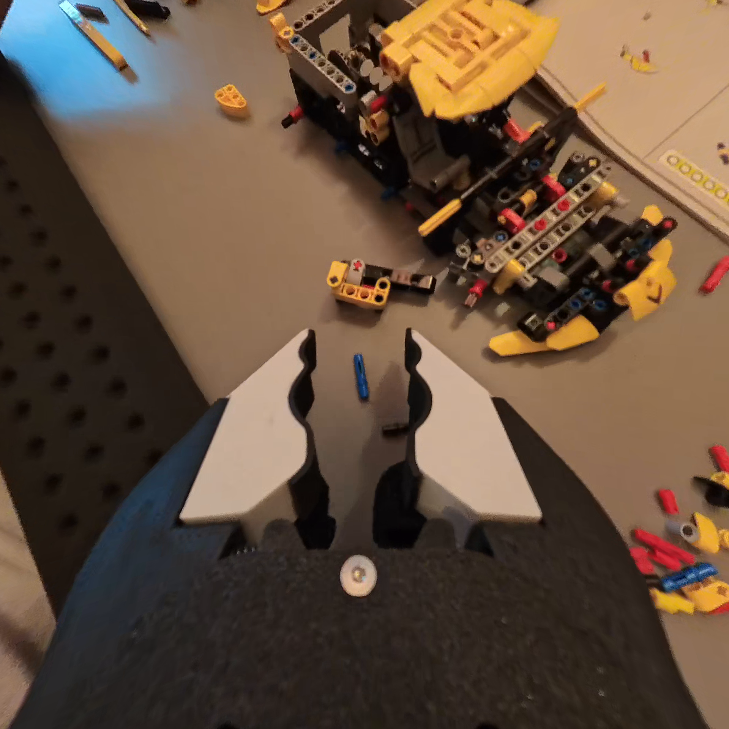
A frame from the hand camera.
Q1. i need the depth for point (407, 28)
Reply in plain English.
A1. About 13.7 centimeters from the camera.

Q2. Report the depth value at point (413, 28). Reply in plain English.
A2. Looks like 13.6 centimeters.

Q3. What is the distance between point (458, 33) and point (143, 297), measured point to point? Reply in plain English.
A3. Estimated: 20.7 centimeters.

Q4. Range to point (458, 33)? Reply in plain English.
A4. 13.4 centimeters.

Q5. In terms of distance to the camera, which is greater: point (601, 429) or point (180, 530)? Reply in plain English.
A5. That would be point (601, 429).

